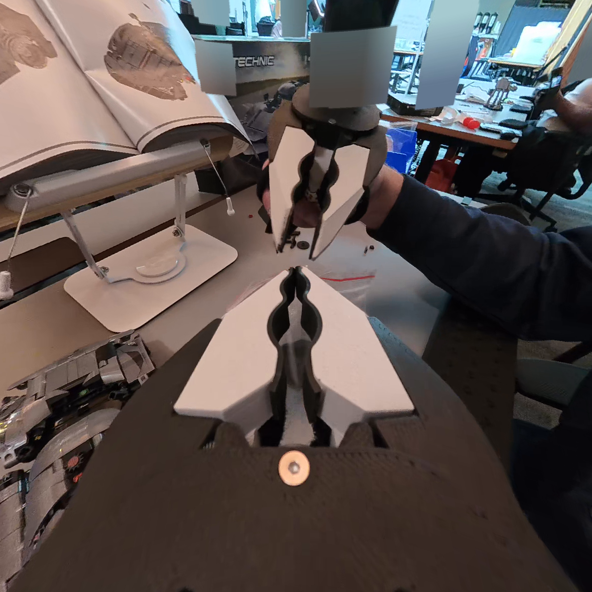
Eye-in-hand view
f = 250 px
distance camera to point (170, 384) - 7.0 centimetres.
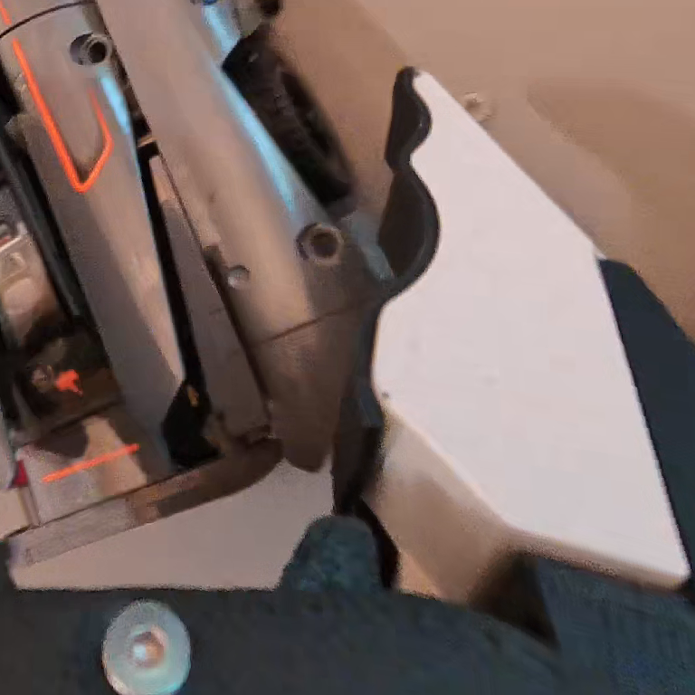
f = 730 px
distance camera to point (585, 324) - 9.0 centimetres.
